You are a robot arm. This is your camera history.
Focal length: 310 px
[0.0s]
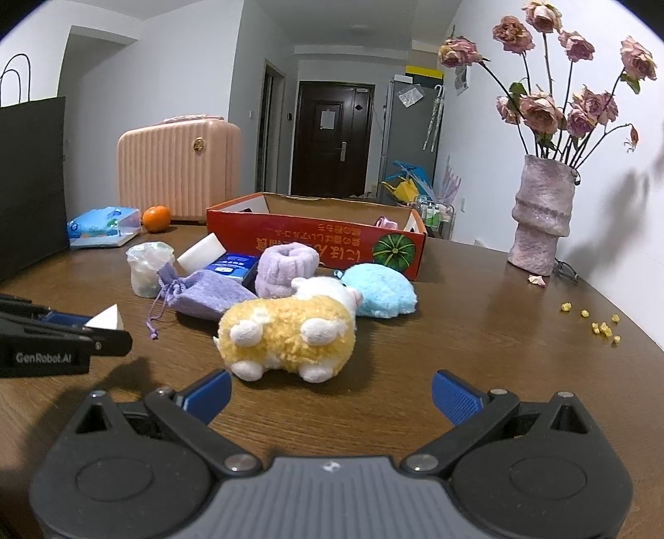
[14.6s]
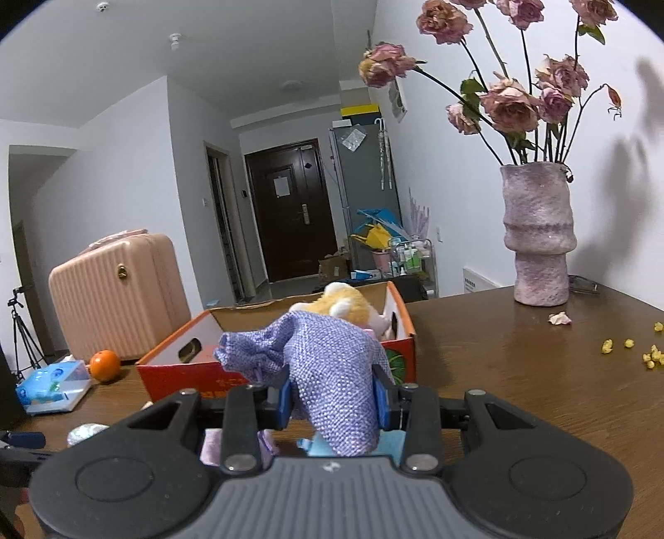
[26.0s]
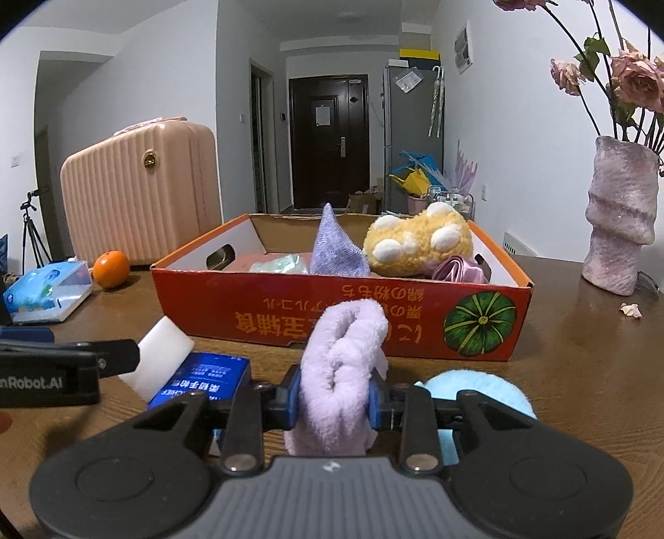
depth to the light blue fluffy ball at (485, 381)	158 mm
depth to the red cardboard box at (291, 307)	237 mm
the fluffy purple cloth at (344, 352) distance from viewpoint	131 mm
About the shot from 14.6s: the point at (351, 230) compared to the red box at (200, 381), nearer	the red box at (200, 381)
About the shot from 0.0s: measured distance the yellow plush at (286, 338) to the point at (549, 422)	169 mm
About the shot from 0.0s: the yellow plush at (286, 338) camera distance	207 mm
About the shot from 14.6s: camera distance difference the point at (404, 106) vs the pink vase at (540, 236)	1374 mm
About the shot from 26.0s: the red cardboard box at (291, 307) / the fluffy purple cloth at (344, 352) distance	114 mm
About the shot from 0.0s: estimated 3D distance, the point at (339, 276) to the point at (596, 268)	653 mm
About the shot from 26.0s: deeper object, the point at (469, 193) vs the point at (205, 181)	the point at (469, 193)
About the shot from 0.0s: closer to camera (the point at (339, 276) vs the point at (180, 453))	the point at (180, 453)
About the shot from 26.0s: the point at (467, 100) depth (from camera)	1640 mm
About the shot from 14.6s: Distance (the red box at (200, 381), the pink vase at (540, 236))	511 mm
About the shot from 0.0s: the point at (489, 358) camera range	271 mm
